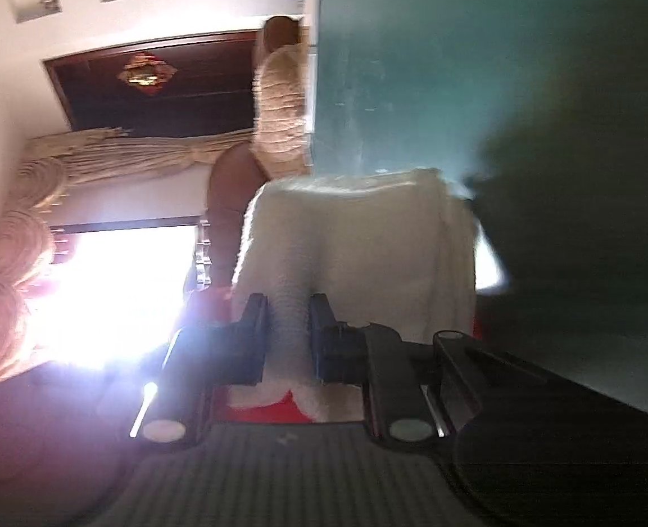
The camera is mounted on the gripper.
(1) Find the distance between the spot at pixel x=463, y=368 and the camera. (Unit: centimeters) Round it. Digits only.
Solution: 8
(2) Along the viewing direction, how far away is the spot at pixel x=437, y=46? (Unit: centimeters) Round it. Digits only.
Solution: 18
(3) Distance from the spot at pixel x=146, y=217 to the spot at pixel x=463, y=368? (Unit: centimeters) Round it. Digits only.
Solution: 292
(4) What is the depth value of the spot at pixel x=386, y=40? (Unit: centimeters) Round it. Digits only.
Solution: 26
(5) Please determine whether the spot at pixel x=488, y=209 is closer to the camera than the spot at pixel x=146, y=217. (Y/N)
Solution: Y
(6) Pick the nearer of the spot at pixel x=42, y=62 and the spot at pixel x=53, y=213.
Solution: spot at pixel x=42, y=62
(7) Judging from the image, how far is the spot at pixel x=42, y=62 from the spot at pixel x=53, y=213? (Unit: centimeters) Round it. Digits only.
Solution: 111
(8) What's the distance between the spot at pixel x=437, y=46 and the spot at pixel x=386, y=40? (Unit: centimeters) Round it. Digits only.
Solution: 9
